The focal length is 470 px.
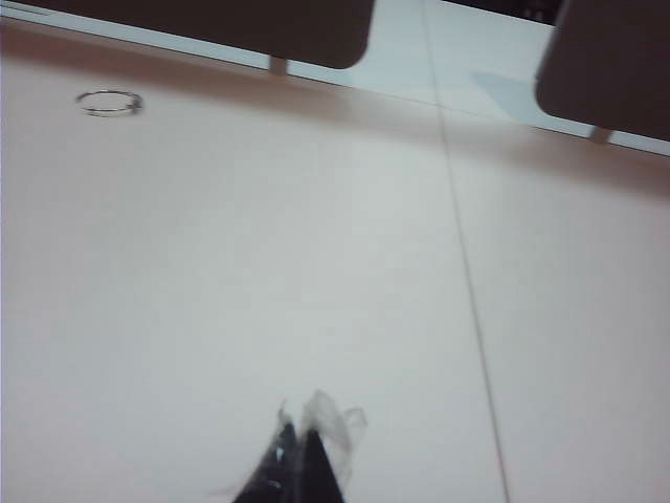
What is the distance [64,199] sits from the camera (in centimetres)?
32.7

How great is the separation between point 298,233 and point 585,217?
0.882ft

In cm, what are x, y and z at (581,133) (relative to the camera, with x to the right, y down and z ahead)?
(29.7, -14.9, 59.8)

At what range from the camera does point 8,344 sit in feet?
0.765

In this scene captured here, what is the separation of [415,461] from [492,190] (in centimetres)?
29.2

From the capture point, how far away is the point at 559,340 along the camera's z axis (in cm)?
30.2

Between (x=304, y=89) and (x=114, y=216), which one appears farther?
(x=304, y=89)

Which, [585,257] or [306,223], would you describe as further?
[585,257]

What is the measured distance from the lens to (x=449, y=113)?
1.901ft

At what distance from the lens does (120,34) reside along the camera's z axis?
593 mm

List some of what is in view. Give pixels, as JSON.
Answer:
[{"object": "small metal ring", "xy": [110, 102]}]

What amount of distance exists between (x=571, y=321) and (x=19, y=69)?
546 millimetres

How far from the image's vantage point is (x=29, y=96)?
43.2 cm

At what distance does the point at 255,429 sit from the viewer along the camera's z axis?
0.221 metres

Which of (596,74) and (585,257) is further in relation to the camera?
(596,74)

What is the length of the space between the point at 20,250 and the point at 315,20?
15.42 inches

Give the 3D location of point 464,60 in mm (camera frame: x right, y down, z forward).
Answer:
(195, -312, 774)

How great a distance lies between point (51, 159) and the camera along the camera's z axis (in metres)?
0.361
